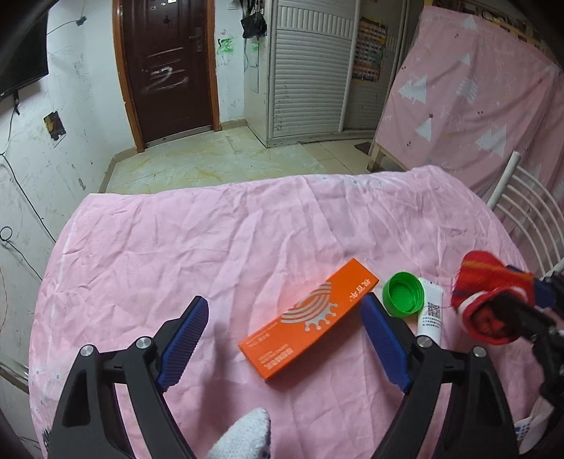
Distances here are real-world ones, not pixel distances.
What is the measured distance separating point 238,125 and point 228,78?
53.7 centimetres

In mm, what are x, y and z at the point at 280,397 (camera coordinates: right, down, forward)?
(-1, 92, 96)

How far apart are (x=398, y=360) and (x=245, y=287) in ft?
0.340

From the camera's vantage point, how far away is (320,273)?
15.2cm

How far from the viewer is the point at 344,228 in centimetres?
18.1

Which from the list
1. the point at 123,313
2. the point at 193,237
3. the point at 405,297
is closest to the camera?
the point at 123,313

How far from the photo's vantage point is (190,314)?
9.0 centimetres

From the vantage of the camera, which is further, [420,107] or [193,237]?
[420,107]

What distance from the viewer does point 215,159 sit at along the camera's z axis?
5.376ft

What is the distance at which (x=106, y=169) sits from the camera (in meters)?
1.461

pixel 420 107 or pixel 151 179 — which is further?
pixel 151 179

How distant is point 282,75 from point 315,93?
13.45 inches

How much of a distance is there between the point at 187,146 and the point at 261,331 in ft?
6.778

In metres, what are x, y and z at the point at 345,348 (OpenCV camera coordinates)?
(0.039, 0.073, 0.117)

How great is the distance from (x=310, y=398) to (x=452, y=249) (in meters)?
0.193

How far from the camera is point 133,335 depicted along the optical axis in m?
0.108

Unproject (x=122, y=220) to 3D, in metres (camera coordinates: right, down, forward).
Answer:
(-0.152, -0.011, 0.169)

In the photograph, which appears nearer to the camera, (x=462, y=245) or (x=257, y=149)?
(x=462, y=245)

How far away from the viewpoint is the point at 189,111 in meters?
1.779

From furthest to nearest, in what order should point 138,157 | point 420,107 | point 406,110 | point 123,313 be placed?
point 138,157
point 406,110
point 420,107
point 123,313

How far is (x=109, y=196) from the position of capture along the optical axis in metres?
0.200

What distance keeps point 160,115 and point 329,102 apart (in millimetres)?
1571

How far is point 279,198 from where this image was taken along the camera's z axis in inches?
7.74
